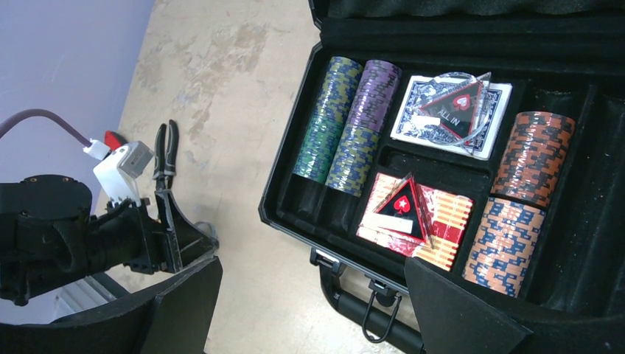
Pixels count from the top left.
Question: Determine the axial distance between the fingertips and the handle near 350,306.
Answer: 6.5 cm

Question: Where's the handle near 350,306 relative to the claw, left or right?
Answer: Right

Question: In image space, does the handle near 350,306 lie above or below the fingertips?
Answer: Below

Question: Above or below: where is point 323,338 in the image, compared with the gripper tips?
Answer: Below

